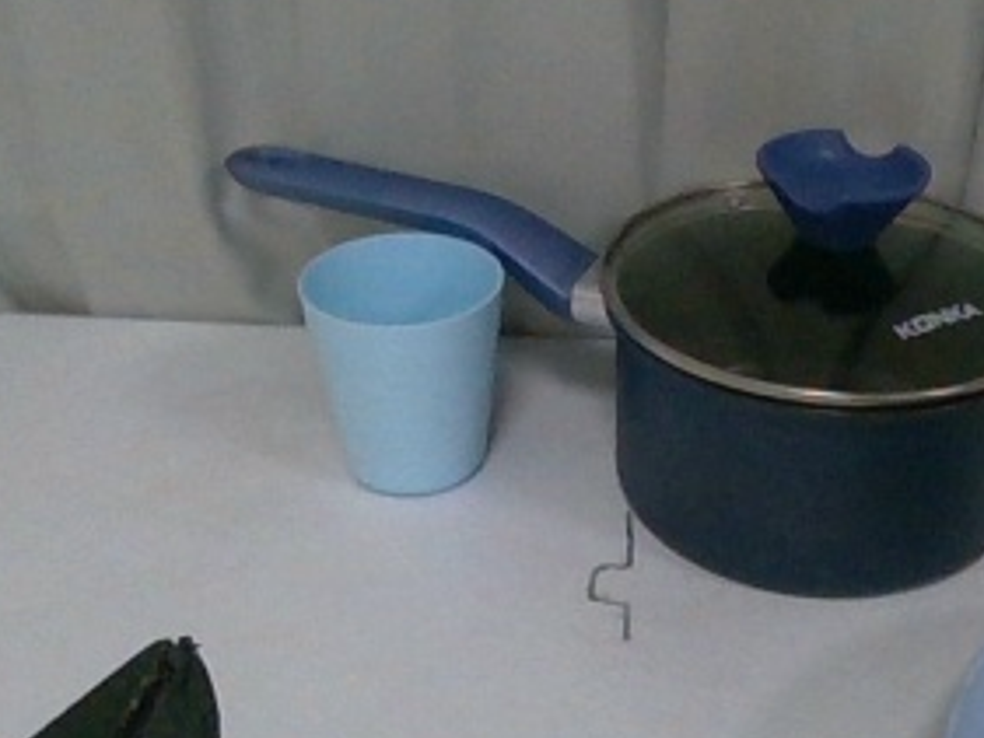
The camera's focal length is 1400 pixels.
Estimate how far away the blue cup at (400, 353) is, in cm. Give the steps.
Real span ≈ 10.2 cm
Edge pixels: (400, 236), (400, 494)
Span in pixels = 494 − 236 = 258 px
Distance = focal length × real span ÷ span in pixels = 1400 × 10.2 ÷ 258 = 55.3 cm
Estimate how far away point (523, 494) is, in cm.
55.5
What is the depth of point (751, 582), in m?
0.51
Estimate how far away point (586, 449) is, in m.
0.58
